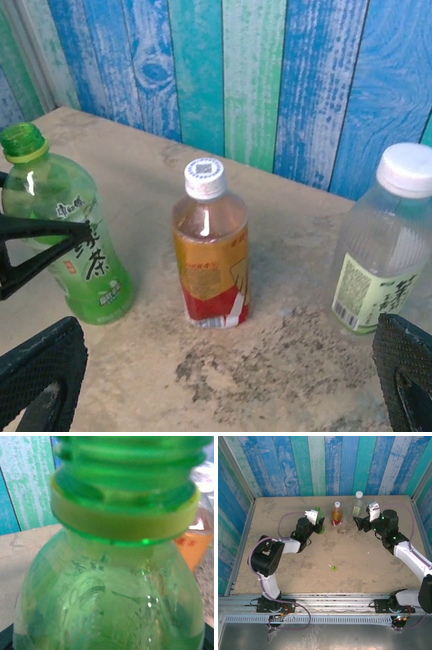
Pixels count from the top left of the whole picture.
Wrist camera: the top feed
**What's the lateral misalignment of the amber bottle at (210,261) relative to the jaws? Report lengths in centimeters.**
Maybe 1.4 cm to the left.

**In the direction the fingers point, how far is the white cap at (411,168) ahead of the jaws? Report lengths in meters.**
Estimated 0.141 m.

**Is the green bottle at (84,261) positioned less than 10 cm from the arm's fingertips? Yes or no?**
No.

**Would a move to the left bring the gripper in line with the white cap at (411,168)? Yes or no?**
No.

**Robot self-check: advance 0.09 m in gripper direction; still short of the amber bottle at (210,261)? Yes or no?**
Yes.

